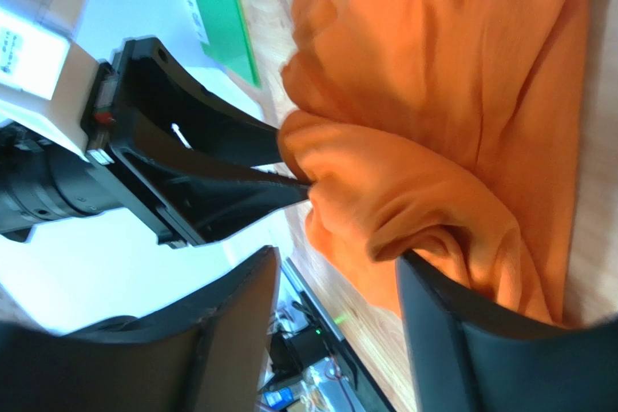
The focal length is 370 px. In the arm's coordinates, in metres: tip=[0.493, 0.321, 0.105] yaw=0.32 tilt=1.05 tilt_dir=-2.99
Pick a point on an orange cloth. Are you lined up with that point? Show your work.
Orange cloth: pixel (430, 133)
Going straight down, the gripper lands at: (387, 224)
Gap right in the picture: about -0.028 m, ignoring height (the point only appears right of the landing spot because of the viewpoint)
Gap up in the picture: about 0.016 m
Picture right, in the arm's axes = (cos(yaw), sin(yaw)) = (cos(0.32), sin(0.32)) = (0.949, 0.315)
Picture up, in the arm's axes = (-sin(yaw), cos(yaw)) = (-0.315, 0.949)
Move = gap right * picture right + gap up * picture up = -0.028 * (0.949, 0.315) + 0.016 * (-0.315, 0.949) = (-0.032, 0.006) m
Target = tip + move = (0.493, 0.321) + (-0.032, 0.006) = (0.461, 0.327) m
Distance to move = sqrt((-0.032)^2 + 0.006^2) = 0.033 m
Lined up (within 0.02 m)? 0.033 >= 0.02, so no
